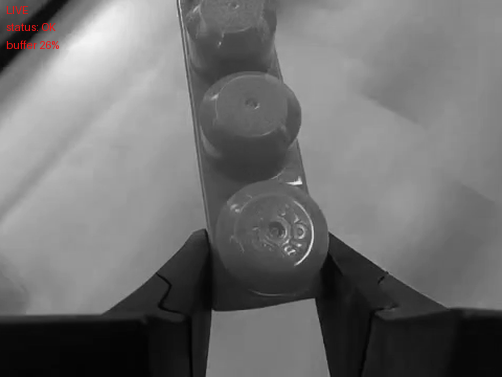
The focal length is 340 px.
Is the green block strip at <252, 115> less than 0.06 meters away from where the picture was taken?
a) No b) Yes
a)
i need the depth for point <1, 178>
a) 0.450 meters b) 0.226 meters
b)
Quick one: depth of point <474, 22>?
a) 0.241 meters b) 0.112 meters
a)
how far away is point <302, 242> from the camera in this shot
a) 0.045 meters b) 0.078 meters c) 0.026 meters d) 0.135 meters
b)
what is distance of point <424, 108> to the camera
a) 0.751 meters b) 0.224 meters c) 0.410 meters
b)
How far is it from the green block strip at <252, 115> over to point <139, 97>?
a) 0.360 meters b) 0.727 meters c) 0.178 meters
c)
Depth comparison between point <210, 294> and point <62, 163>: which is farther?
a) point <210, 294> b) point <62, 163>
b)
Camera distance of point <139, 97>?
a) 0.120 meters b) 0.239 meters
b)
